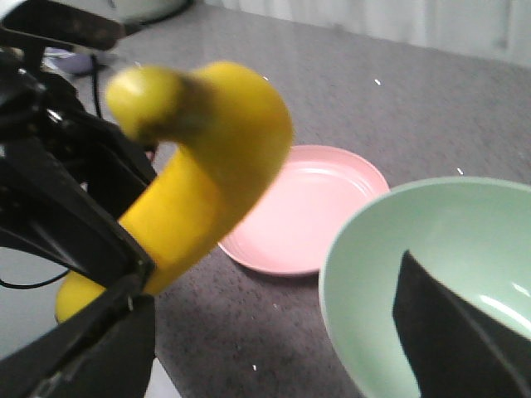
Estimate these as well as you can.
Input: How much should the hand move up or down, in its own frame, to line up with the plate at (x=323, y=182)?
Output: down 9.4 centimetres
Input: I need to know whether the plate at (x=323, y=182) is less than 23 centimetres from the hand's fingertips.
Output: no
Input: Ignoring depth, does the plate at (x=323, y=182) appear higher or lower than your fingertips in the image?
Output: higher
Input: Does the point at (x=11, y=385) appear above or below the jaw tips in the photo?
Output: below
